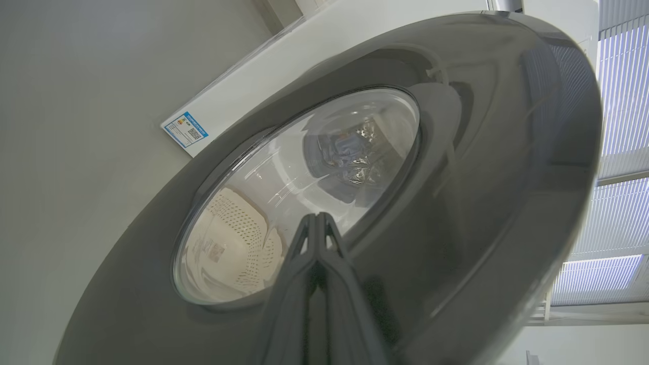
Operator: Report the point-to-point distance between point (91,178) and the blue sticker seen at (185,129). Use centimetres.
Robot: 20.1 cm
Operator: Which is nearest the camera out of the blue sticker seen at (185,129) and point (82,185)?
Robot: point (82,185)
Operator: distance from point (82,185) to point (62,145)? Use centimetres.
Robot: 8.2 cm
